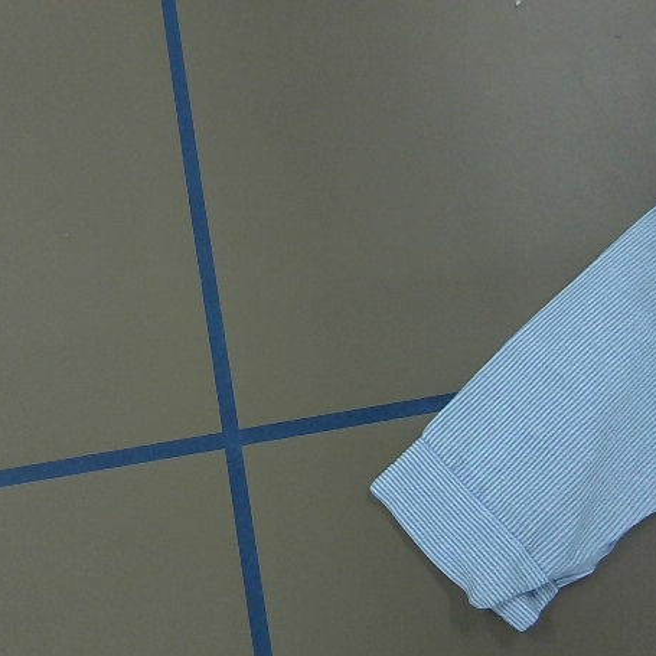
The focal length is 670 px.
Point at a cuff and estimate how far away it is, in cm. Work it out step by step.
Position in the image: (457, 532)
Edge pixels: (394, 463), (537, 618)
Size in the image = √((537 − 394)² + (618 − 463)²) = 211 px
True size ≈ 11.5 cm
Distance from the camera = focal length × true size / size in the image = 670 × 11.5 / 211 = 36.5 cm
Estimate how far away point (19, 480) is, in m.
0.390
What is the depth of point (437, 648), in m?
0.374
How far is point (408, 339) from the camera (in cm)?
41.9
